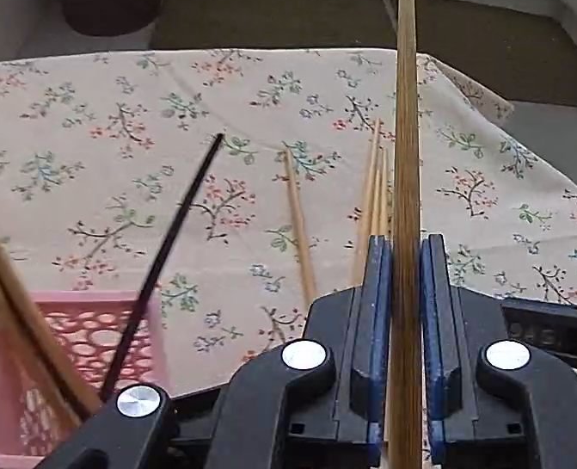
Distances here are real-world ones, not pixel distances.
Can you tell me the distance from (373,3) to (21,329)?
1100 millimetres

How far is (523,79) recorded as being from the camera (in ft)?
3.275

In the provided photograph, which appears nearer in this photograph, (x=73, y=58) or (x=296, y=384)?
(x=296, y=384)

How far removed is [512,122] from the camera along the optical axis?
0.902 metres

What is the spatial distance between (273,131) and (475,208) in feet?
0.573

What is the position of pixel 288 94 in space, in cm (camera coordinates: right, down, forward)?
(-0.1, -11.9, 44.5)

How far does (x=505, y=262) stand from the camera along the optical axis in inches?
14.63

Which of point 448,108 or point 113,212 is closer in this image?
point 113,212

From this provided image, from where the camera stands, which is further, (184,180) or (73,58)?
(73,58)

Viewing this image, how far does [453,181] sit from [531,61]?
81.2 centimetres

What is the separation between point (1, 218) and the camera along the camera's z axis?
0.345m

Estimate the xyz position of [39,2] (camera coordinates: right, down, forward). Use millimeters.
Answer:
(-511, -412, 892)

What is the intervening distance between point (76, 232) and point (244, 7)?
80.9 cm

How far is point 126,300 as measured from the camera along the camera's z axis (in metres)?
0.215

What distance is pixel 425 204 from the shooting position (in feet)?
1.317

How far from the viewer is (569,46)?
111.0cm

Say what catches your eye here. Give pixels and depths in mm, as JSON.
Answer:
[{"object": "long bamboo chopstick", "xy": [406, 163], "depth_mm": 131}, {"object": "pink perforated basket", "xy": [66, 361], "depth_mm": 210}]

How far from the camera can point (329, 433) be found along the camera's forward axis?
0.074m
